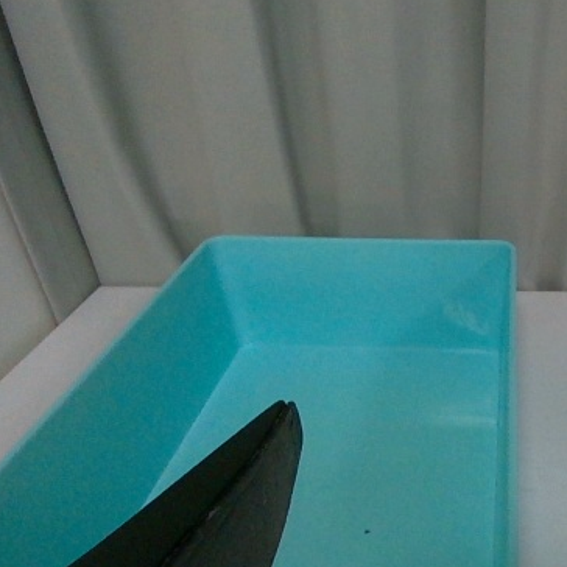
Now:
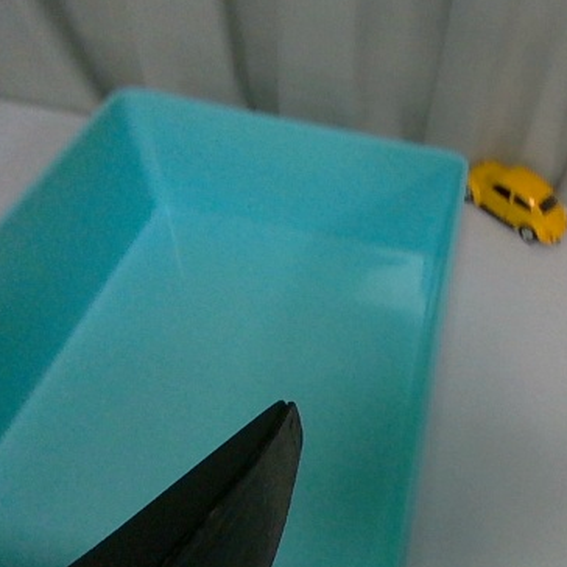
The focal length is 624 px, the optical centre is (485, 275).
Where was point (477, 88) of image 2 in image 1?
[512, 193]
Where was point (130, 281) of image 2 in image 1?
[221, 409]
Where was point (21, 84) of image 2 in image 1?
[122, 269]
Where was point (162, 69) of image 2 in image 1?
[240, 229]
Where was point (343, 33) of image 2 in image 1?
[390, 166]
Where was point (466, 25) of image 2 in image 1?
[493, 138]
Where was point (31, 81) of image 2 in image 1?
[131, 264]
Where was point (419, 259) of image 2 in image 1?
[484, 353]
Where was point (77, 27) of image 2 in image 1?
[169, 208]
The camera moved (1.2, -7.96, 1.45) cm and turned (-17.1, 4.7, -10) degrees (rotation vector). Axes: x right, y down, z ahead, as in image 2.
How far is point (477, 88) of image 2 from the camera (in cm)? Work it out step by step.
Same point in image 1: (512, 193)
Lens distortion: small
With the camera's turn undone = (512, 193) rotated by (17.1, -4.7, 10) degrees = (493, -7)
Shift in y = -7 - 88 = -95 px
Pixels from centre = -7 - 275 = -282 px
Depth = (focal length · move down - pixels from centre · move ahead) / shift = (624 · (-7.96) - (-282) · 1.45) / (-95) = (-4967.04 - (-408.9)) / (-95) = -4558.14 / (-95) = 48.0 cm
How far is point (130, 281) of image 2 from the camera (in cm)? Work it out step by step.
Same point in image 1: (221, 409)
Lens distortion: small
With the camera's turn undone = (221, 409) rotated by (17.1, -4.7, 10) degrees = (157, 169)
Shift in y = 169 - 281 = -112 px
Pixels from centre = 169 - 275 = -106 px
Depth = (focal length · move down - pixels from centre · move ahead) / shift = (624 · (-7.96) - (-106) · 1.45) / (-112) = (-4967.04 - (-153.7)) / (-112) = -4813.34 / (-112) = 43.0 cm
